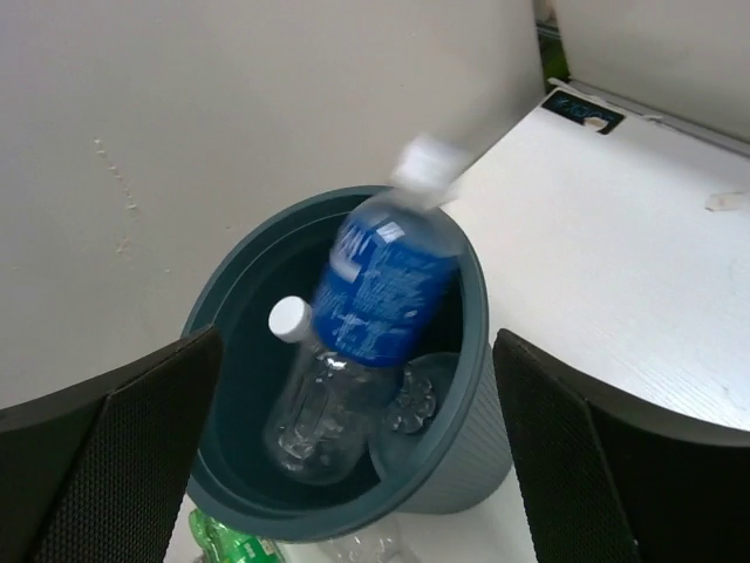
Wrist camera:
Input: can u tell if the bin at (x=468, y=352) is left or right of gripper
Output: Right
